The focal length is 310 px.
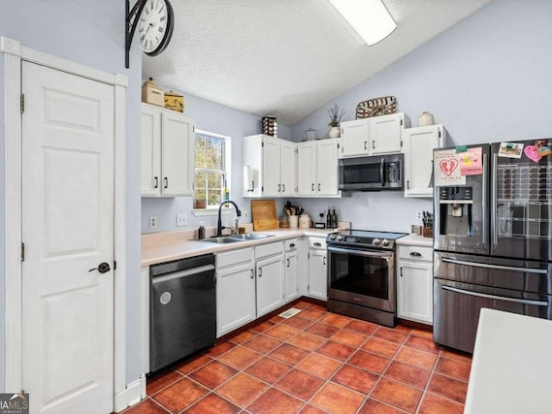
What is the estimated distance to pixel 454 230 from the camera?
8.98 feet

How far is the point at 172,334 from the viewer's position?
2332 millimetres

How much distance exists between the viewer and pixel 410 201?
148 inches

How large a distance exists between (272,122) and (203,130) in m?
1.06

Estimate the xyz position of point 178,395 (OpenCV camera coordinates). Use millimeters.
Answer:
(-664, 1291, 2095)

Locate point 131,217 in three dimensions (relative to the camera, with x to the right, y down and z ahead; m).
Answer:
(-0.95, 0.07, 2.00)

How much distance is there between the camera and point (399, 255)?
10.6 ft

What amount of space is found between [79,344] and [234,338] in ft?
4.85

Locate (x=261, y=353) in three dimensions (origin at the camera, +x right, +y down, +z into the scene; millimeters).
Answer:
(-126, 1283, 2672)

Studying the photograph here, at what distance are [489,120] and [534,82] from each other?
489 mm

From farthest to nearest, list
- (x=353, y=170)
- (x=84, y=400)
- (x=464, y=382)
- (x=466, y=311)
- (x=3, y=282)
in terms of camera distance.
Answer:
(x=353, y=170)
(x=466, y=311)
(x=464, y=382)
(x=84, y=400)
(x=3, y=282)

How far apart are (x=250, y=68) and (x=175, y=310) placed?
8.07ft

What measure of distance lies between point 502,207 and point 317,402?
2100mm

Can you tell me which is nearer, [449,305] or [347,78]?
[449,305]

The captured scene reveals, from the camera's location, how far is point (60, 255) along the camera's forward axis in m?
1.69

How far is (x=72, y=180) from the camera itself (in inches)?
67.7

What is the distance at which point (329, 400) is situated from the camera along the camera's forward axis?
2029 mm

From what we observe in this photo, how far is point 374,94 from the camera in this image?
4.01 metres

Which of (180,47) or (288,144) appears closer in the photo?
(180,47)

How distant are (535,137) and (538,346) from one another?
2.98 metres

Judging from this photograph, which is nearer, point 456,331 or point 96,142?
point 96,142

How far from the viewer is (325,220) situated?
443 centimetres

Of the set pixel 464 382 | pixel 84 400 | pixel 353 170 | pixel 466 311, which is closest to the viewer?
pixel 84 400
